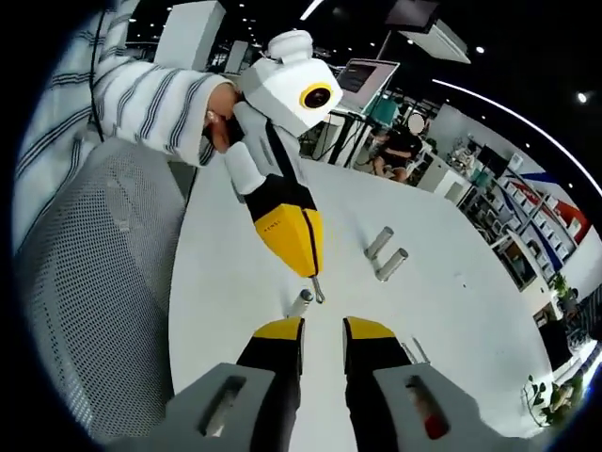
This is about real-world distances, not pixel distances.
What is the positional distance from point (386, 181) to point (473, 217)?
465.6 cm

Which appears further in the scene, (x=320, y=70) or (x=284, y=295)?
(x=284, y=295)

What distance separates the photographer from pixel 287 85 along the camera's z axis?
11.4 centimetres

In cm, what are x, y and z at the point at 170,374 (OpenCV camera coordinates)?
(-14.9, 15.0, 12.6)

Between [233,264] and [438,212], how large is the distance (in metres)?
0.756

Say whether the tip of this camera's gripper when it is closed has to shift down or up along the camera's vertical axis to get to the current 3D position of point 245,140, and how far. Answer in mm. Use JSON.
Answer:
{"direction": "up", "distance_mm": 118}

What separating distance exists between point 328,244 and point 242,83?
10.65 inches

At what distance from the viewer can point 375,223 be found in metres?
0.436

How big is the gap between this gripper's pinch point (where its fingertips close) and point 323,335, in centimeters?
10.9

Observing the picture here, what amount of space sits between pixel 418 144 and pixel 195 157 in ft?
8.468

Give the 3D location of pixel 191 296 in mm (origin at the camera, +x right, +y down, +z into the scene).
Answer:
(-142, 76, 192)

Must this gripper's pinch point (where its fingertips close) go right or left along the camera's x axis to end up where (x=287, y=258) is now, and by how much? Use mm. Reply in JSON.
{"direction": "left", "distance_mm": 20}

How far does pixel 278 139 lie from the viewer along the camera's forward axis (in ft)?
0.508

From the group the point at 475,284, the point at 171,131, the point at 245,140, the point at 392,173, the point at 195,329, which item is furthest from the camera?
the point at 392,173

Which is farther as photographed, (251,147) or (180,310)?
(180,310)

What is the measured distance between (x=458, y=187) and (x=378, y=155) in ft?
6.993

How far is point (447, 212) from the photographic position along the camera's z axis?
2.410ft

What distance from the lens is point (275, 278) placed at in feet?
0.830

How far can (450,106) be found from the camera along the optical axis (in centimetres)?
393.6

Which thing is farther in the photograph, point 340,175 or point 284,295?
point 340,175

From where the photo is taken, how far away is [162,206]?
229mm

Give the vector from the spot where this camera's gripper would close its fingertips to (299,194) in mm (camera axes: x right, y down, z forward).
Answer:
(-14, -88, 18)

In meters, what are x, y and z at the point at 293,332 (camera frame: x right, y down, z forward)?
(-0.010, 0.051, 0.091)

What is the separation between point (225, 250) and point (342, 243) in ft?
0.646

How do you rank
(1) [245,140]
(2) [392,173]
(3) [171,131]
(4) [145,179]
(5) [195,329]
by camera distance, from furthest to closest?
(2) [392,173] > (4) [145,179] > (5) [195,329] > (3) [171,131] > (1) [245,140]

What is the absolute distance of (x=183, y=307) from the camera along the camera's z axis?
0.584 ft

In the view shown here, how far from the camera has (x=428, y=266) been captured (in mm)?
388
